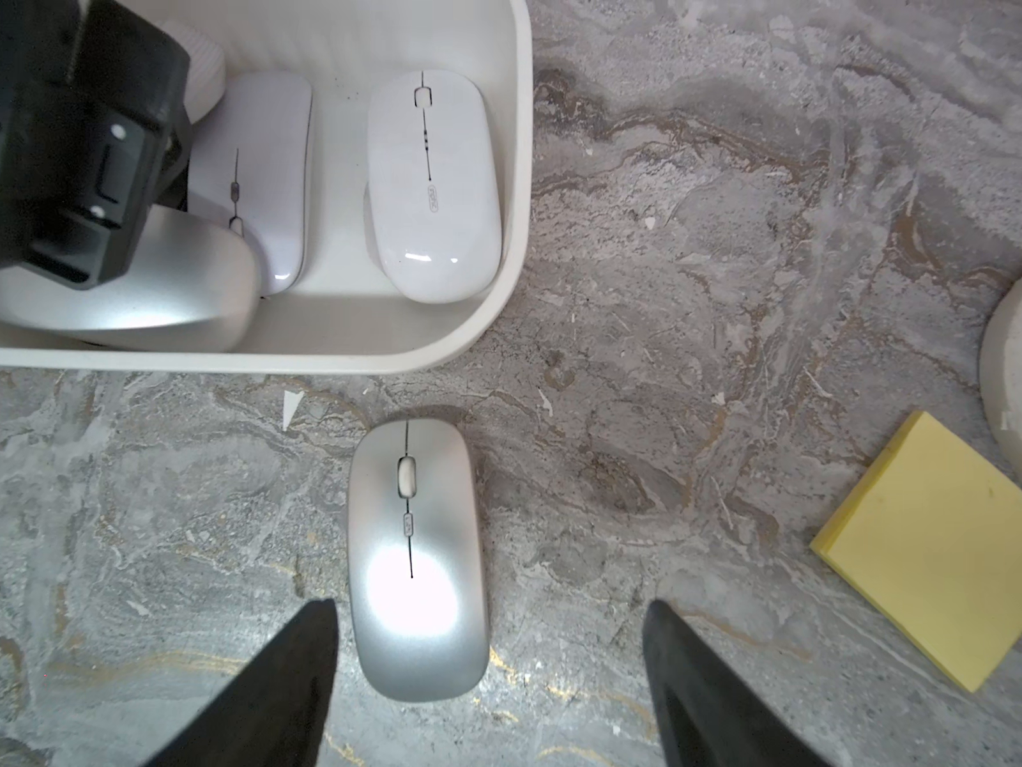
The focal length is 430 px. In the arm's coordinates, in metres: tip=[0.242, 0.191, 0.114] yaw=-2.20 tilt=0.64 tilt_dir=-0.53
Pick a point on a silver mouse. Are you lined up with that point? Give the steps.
Silver mouse: pixel (414, 563)
Spot straight below the gripper: (509, 537)
Offset right in the image ≈ -0.037 m
Offset up in the image ≈ -0.006 m
Image right, in the arm's axes = (cos(yaw), sin(yaw)) = (cos(-2.20), sin(-2.20)) = (-0.589, -0.808)
Image up, in the arm's axes = (-sin(yaw), cos(yaw)) = (0.808, -0.589)
Move = offset right * image right + offset up * image up = -0.037 * (-0.589, -0.808) + (-0.006) * (0.808, -0.589) = (0.017, 0.033) m
Goal = tip + move = (0.242, 0.191) + (0.017, 0.033) = (0.259, 0.224) m
Length of the move = sqrt(0.017^2 + 0.033^2) = 0.037 m
Lined up (within 0.02 m)? 0.037 >= 0.02, so no
